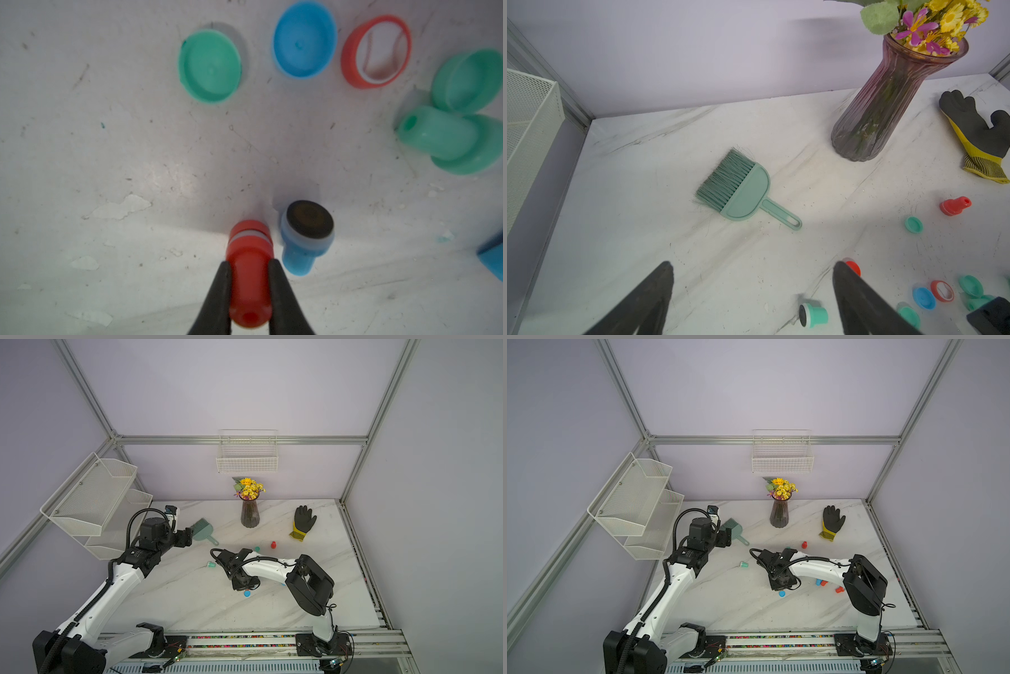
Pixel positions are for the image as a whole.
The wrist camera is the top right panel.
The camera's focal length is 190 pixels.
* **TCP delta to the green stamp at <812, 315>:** right: 3 inches, down: 8 inches, forward: 3 inches
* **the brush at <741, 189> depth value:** 14 inches
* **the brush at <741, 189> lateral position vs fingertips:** left: 1 inch
